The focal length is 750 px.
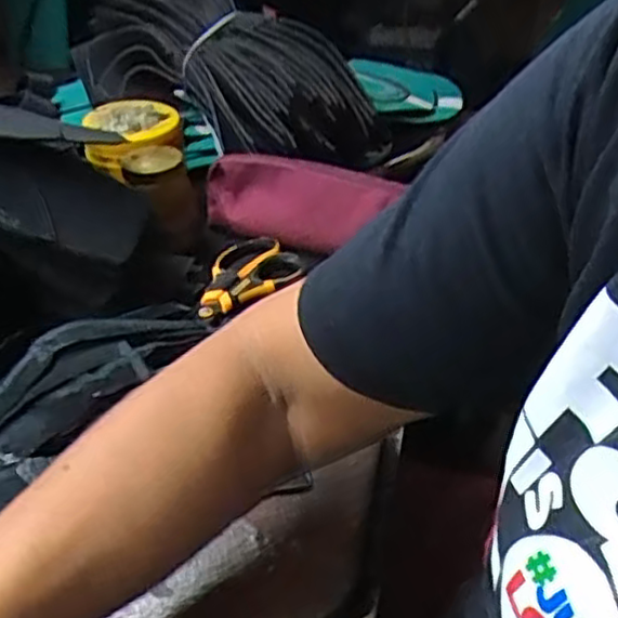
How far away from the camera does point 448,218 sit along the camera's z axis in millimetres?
277

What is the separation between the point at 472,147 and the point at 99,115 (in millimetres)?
513

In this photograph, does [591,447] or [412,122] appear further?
[412,122]

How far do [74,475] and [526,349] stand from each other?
0.623 ft

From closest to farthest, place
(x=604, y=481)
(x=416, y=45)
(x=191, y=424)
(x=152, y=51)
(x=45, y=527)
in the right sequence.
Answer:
(x=604, y=481) → (x=45, y=527) → (x=191, y=424) → (x=152, y=51) → (x=416, y=45)

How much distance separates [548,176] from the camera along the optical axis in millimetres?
246

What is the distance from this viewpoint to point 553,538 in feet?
0.81

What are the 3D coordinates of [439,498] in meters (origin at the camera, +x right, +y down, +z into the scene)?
(0.107, 0.156, 0.619)

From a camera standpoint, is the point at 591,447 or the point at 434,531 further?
the point at 434,531

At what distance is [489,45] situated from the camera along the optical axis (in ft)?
5.86

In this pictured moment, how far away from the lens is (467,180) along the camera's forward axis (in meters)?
0.27

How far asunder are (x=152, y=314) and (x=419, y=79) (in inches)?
20.66

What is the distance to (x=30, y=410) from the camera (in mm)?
445

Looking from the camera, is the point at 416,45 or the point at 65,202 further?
the point at 416,45

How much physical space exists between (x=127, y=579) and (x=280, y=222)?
0.42 metres

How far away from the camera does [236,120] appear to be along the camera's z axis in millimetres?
731

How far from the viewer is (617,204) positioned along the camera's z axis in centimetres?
22.2

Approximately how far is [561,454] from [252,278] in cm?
41.7

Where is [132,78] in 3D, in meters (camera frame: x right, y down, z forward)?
(-0.185, -0.241, 0.787)

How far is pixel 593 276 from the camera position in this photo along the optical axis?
0.766 feet

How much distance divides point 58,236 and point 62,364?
108 millimetres

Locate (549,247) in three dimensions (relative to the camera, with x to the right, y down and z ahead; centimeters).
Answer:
(8.2, -2.1, 25.9)

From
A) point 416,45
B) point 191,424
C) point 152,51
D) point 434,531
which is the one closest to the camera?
point 191,424
